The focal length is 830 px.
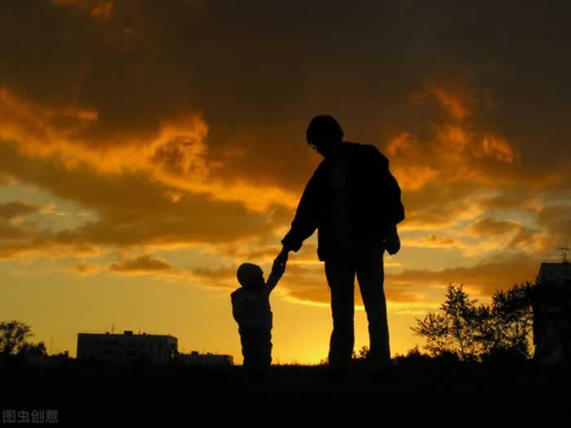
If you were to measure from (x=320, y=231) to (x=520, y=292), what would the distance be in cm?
3400

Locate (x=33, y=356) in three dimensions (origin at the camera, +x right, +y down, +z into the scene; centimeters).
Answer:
(-440, 249, 1449)

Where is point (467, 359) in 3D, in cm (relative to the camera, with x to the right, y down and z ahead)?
(319, 255, 1451)

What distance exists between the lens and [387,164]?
1020 cm

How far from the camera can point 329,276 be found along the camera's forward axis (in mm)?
10023

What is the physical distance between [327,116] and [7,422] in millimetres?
5519

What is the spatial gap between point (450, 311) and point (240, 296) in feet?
105

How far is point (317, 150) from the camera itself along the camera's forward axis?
32.9 feet

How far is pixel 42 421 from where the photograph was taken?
19.0 ft

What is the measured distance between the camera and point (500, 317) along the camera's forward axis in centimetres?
4097

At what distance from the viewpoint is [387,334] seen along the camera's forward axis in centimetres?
1002

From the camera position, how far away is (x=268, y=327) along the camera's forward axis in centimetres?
1017

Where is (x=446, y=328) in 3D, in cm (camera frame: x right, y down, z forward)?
(781, 558, 4022)

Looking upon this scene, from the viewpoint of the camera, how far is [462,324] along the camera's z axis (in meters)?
40.4

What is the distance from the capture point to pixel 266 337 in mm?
10148
